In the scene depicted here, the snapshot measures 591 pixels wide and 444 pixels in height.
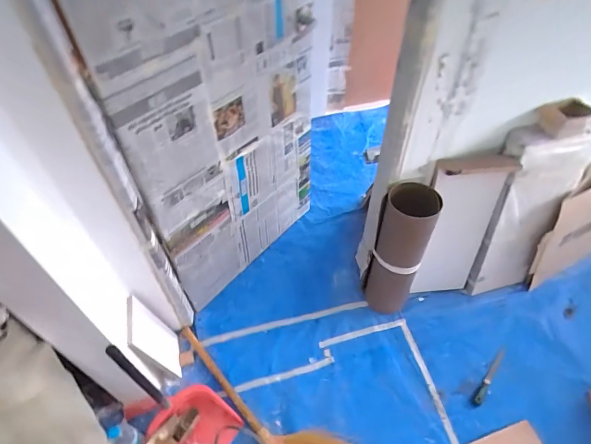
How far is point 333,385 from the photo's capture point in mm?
1437

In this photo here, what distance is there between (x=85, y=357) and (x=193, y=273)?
19.14 inches

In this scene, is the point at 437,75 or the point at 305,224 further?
the point at 305,224

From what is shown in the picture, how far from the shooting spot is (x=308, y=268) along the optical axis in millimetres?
1809

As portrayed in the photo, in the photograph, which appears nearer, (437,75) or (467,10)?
(467,10)

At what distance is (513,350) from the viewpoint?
148.5 centimetres

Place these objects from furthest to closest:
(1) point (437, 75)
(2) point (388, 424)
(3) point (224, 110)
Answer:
(2) point (388, 424) → (3) point (224, 110) → (1) point (437, 75)

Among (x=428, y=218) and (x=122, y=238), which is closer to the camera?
(x=122, y=238)

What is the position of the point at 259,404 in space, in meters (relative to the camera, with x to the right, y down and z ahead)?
(-0.134, 0.682, 1.381)

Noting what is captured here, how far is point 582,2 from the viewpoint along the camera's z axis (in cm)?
105.9

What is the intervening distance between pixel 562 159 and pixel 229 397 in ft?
4.828

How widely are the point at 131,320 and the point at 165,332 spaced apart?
218 mm

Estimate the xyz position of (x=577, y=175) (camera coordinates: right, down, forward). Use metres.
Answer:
(1.079, -0.178, 1.419)

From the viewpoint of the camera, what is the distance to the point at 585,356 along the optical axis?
4.940 feet

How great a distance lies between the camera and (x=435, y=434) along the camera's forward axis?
4.338 feet

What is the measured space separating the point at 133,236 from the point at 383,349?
103.6 centimetres

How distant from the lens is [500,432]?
1.279 meters

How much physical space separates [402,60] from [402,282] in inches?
31.41

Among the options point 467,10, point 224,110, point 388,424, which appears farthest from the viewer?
point 388,424

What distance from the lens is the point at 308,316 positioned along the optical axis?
5.317ft

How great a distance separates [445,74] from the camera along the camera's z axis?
3.442 ft

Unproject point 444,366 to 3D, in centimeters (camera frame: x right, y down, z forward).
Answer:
(60.0, 58.3, 148.8)

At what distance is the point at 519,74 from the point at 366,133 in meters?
1.378
